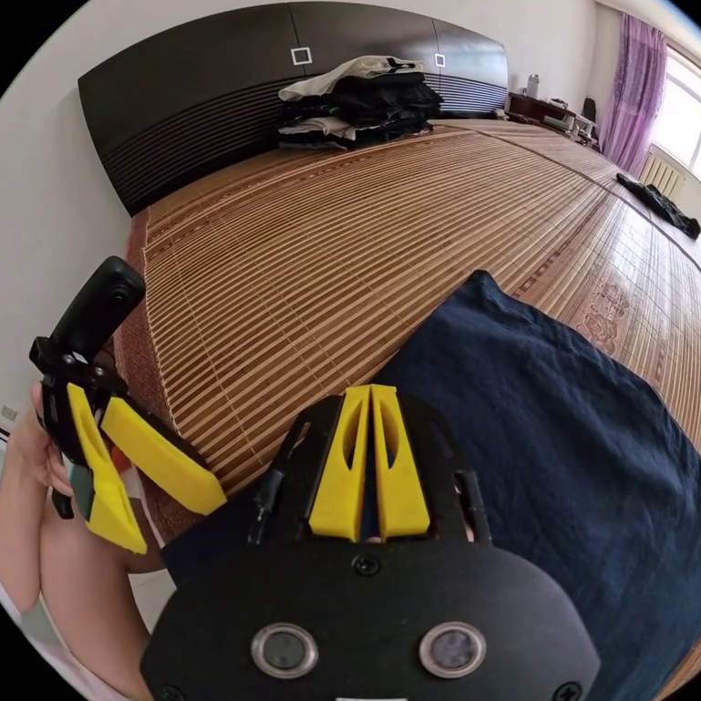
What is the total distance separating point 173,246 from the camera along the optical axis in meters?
0.395

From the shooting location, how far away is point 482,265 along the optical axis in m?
0.287

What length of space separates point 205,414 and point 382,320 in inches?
7.70

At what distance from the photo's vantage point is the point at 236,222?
40.4 cm

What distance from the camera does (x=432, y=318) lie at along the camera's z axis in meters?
0.238

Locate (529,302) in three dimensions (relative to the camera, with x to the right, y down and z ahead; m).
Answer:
(0.207, -0.059, 0.250)

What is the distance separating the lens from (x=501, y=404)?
185mm

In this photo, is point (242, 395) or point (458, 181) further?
point (458, 181)

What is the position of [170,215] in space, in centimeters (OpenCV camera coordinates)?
(-45.9, -33.9, 50.7)

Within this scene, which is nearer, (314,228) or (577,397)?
(577,397)

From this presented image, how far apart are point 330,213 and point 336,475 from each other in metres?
0.402

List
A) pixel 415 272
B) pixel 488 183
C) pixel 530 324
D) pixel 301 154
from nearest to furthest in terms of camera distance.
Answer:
pixel 530 324 → pixel 415 272 → pixel 488 183 → pixel 301 154

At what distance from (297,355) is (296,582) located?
0.212m

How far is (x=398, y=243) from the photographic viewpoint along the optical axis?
1.055ft

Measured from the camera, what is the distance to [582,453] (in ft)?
0.483

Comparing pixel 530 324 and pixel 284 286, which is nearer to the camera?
pixel 530 324

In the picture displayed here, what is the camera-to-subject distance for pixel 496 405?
0.185 metres

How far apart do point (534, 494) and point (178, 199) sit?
38.50 inches

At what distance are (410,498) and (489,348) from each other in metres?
0.194

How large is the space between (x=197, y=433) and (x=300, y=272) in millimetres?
215

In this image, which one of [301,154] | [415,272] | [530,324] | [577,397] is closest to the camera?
[577,397]

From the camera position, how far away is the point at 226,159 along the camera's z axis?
0.760 metres

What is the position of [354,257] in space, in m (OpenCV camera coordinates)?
(0.003, -0.118, 0.313)
